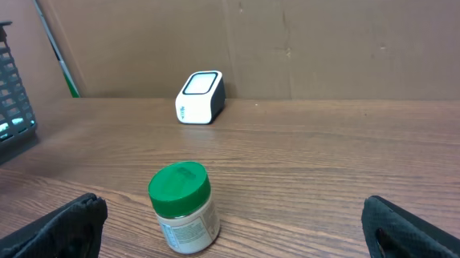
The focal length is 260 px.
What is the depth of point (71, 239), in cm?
7.3
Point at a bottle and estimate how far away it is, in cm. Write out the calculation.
Pixel: (179, 187)
Endpoints: (156, 217), (212, 199)
Size in pixels = √((212 - 156)² + (217 - 199)²) = 59 px
Real size ≈ 6.1 cm
Depth = focal length × real size / size in pixels = 260 × 6.1 / 59 = 26.9 cm
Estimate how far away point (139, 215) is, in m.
0.361
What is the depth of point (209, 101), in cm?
56.7
